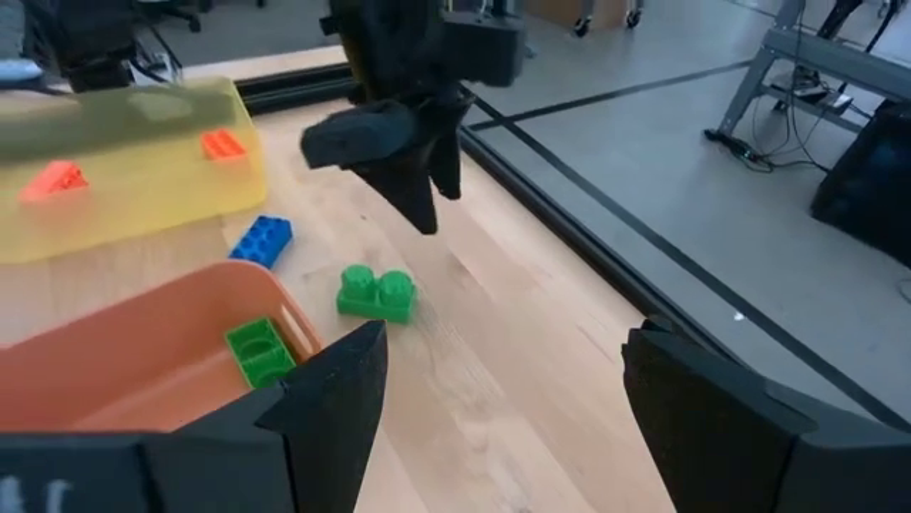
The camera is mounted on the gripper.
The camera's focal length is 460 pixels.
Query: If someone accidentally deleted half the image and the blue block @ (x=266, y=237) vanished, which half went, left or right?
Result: Left.
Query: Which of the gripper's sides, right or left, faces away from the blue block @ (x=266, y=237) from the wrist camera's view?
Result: Right.
